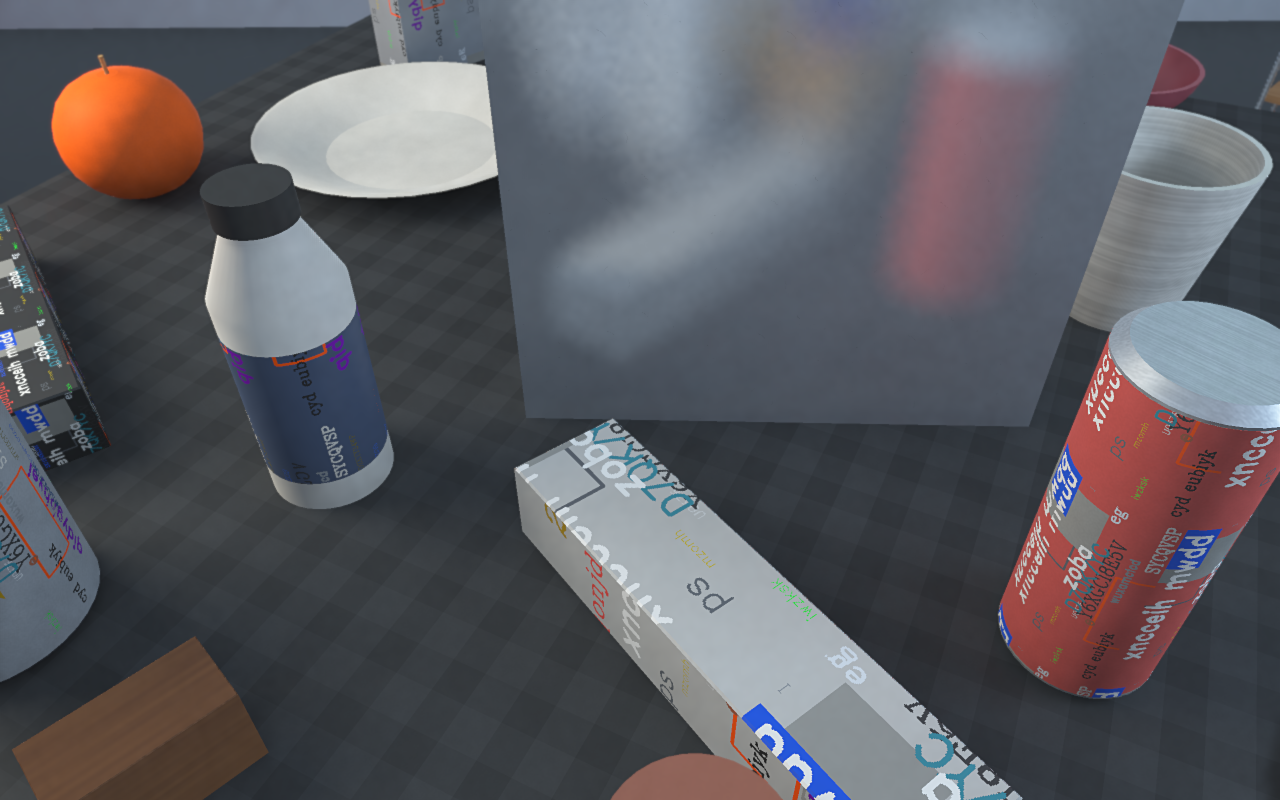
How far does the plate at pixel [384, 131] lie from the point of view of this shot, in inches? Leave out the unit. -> 25
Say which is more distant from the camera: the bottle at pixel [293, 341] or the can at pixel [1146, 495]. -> bottle
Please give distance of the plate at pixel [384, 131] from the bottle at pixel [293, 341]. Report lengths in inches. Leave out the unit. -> 14
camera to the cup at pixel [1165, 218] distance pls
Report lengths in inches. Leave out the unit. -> 17
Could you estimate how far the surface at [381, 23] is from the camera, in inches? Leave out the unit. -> 27
